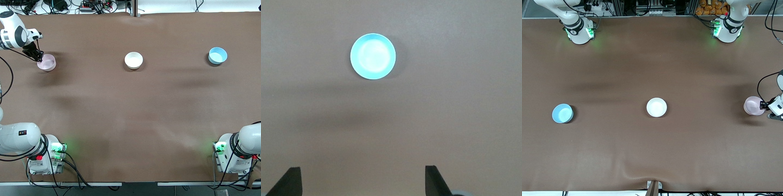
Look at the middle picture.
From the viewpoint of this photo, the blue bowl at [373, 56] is 581 mm away.
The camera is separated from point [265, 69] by 594 mm.
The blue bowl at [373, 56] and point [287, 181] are 486 mm apart.
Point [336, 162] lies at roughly 656 mm from the camera.
